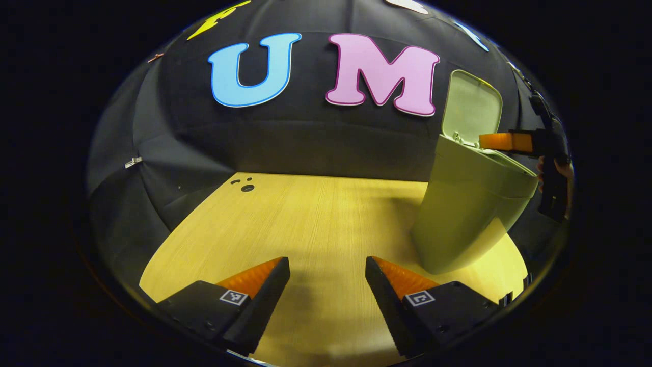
camera distance: pixel (411,130) less than pixel (242,176)?
Answer: Yes.
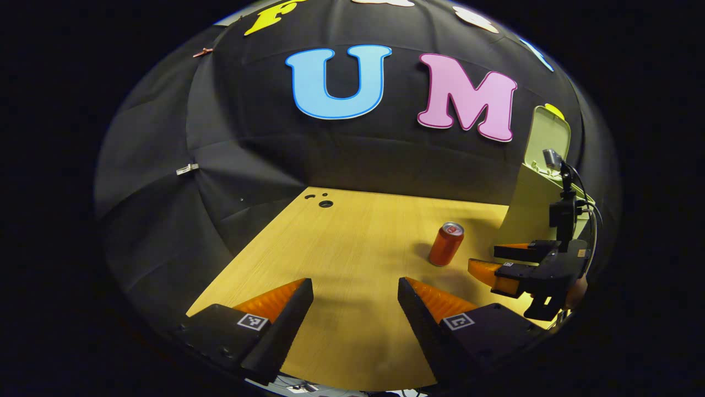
camera distance: pixel (265,322) less than pixel (307,204)?
Answer: Yes.
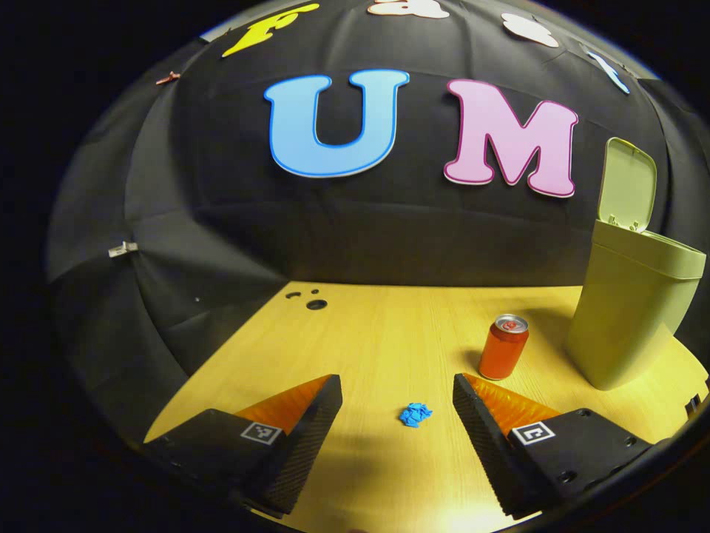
camera distance: pixel (262,263) less than pixel (445,141)?
Answer: No.
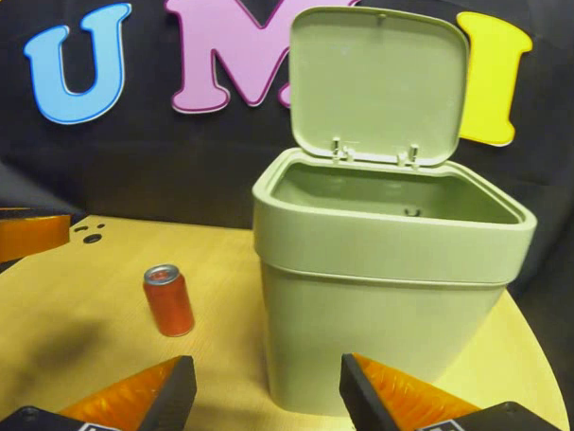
camera distance: pixel (94,135) less than pixel (297,405)?
Answer: No.
